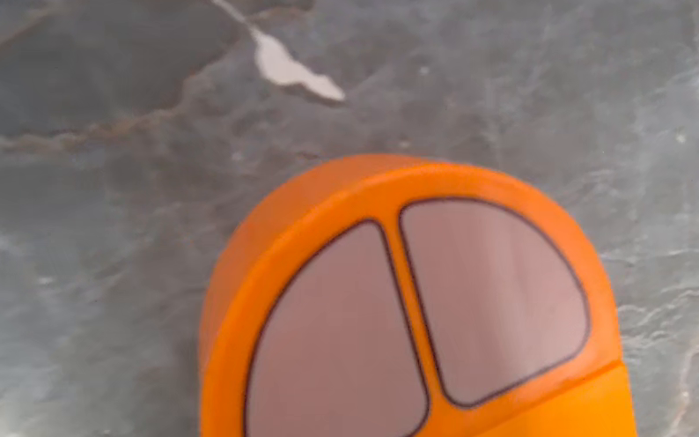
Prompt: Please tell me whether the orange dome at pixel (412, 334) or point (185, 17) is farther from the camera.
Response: point (185, 17)

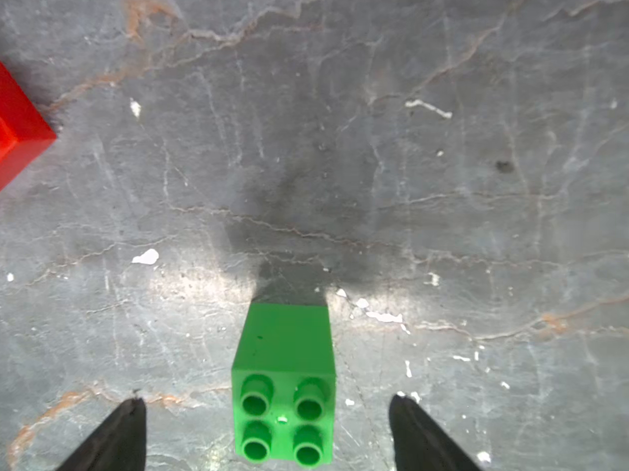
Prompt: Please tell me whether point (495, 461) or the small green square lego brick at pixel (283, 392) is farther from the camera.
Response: point (495, 461)

